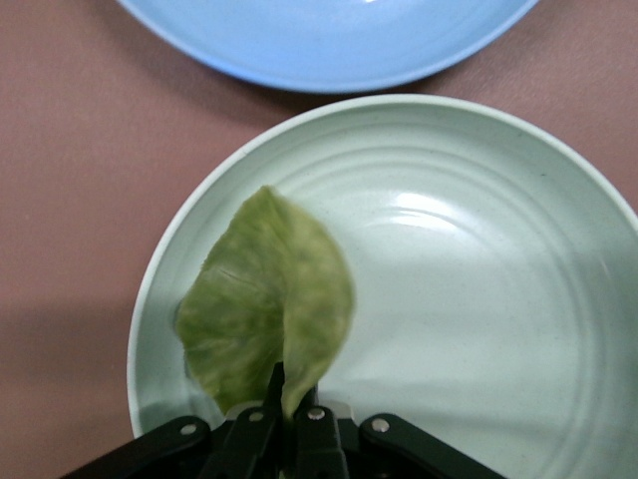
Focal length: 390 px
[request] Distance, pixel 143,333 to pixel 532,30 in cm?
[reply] ~19.0cm
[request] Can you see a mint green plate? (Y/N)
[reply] Y
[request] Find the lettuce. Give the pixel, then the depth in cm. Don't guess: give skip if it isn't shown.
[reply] 268,298, 14.5cm
